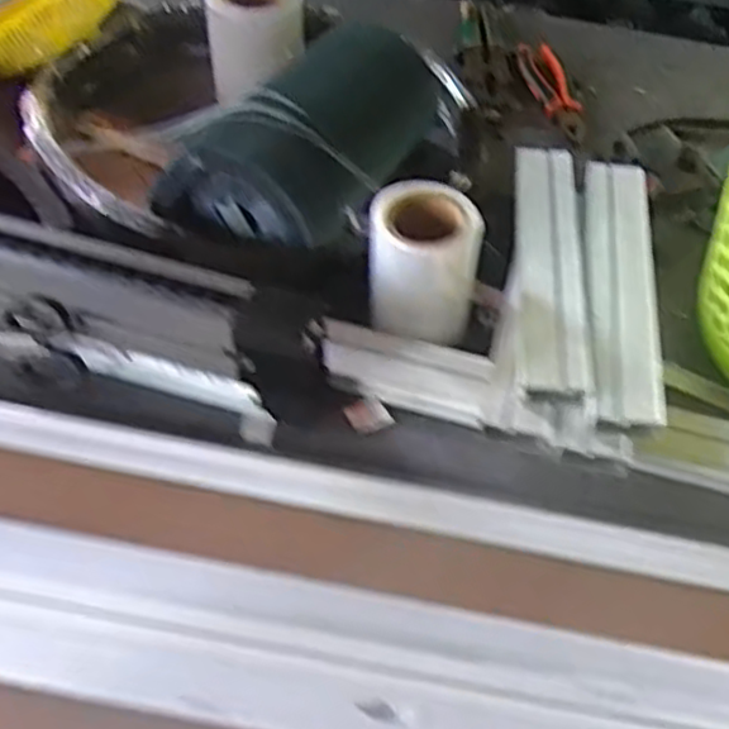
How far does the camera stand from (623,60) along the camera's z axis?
0.930m

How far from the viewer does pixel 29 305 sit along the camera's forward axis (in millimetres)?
565

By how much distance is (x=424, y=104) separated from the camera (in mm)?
740

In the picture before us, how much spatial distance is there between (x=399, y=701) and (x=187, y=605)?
122mm

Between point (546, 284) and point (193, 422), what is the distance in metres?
0.258

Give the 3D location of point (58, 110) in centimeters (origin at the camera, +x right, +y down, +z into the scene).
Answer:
(-23.9, -20.1, 72.0)

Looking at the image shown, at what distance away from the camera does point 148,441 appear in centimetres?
53.5

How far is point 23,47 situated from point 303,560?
17.64 inches

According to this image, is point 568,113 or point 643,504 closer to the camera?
point 643,504

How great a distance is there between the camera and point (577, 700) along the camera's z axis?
455 millimetres

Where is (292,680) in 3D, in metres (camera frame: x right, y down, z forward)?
(-0.035, 0.160, 0.459)

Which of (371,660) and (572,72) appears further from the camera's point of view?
(572,72)

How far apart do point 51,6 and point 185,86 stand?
15.5cm

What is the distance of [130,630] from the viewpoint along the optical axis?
1.553ft

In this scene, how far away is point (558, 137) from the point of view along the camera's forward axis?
30.95 inches

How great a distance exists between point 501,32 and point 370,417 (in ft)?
1.758

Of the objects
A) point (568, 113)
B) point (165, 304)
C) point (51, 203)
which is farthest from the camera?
point (568, 113)

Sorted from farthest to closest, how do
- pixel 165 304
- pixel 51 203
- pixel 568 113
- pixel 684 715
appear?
pixel 568 113
pixel 51 203
pixel 165 304
pixel 684 715

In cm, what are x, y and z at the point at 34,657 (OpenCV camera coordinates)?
(-16.1, 14.4, 46.1)

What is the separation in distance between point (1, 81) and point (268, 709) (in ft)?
1.713

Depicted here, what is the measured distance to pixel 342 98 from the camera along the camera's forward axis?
674 millimetres

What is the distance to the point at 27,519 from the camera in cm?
51.2

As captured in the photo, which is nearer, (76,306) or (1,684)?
(1,684)
